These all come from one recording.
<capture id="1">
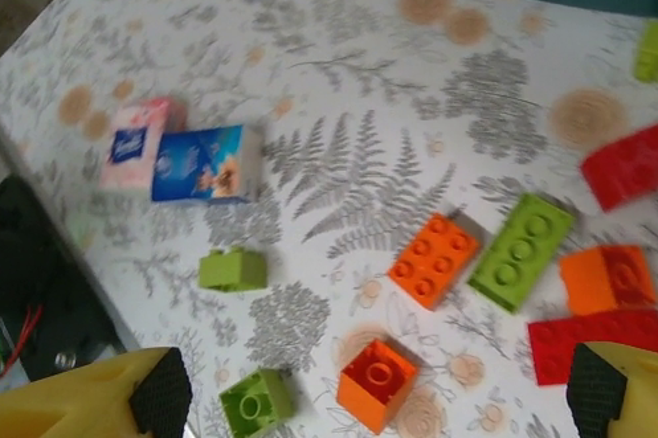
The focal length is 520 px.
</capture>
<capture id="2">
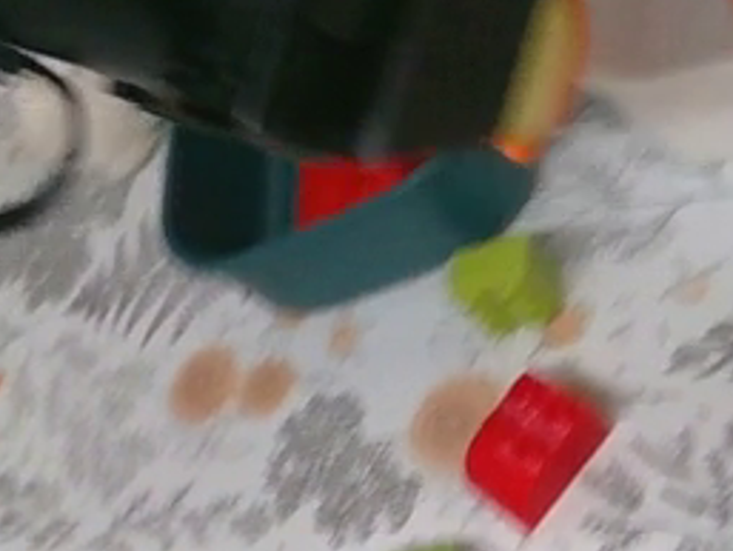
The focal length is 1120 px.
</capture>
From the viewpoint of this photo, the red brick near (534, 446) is three hundred seventy-eight millimetres away.
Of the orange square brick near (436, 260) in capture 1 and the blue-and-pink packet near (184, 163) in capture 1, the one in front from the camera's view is the orange square brick.
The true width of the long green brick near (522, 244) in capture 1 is thirty-one millimetres.
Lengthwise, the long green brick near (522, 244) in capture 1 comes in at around sixty-four millimetres.
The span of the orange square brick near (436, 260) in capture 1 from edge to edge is thirty-one millimetres.
